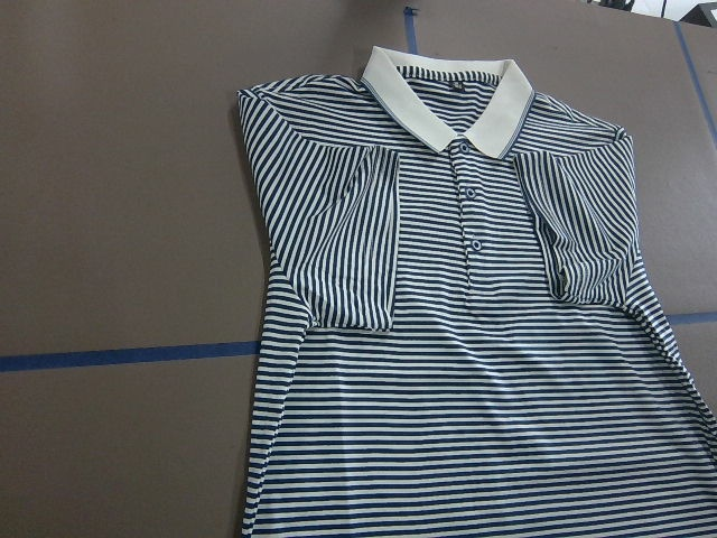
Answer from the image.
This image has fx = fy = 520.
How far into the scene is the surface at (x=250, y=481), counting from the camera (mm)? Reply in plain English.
The range from the camera to the surface at (x=250, y=481) is 347 millimeters.
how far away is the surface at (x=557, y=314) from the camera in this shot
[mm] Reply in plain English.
The distance between the lens and the surface at (x=557, y=314) is 474 millimeters.
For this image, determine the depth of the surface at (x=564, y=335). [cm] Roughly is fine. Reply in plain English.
Measured from the camera, the surface at (x=564, y=335) is 47 centimeters away.
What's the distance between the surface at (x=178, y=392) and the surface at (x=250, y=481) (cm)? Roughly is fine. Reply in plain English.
The real-world distance between the surface at (x=178, y=392) and the surface at (x=250, y=481) is approximately 8 centimeters.
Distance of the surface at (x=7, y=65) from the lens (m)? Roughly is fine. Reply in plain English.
Relative to the camera, the surface at (x=7, y=65) sits at a depth of 0.40 meters.
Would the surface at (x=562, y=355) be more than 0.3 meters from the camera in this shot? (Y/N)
Y
